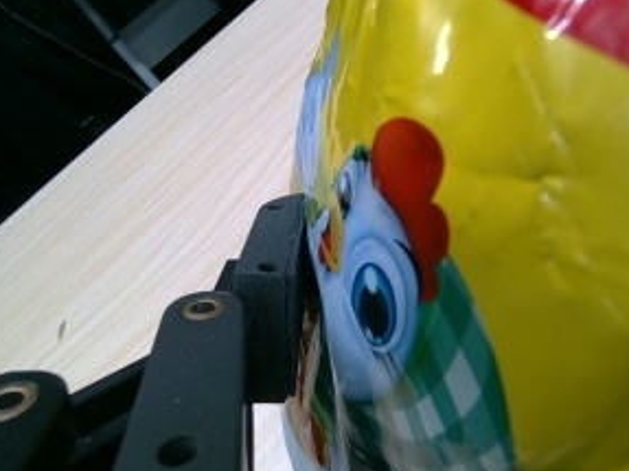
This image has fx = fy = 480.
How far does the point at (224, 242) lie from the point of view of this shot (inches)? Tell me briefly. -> The estimated depth of the point at (224, 242) from the camera is 12.1 in.
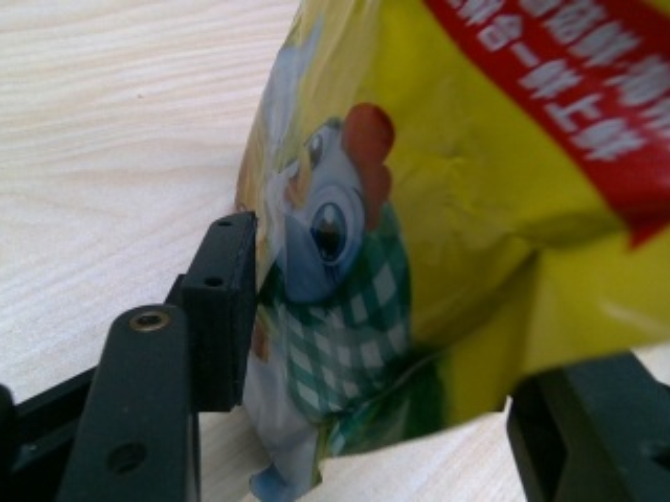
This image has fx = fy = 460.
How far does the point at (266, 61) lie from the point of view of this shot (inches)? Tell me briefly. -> The estimated depth of the point at (266, 61) from the camera is 9.7 in.
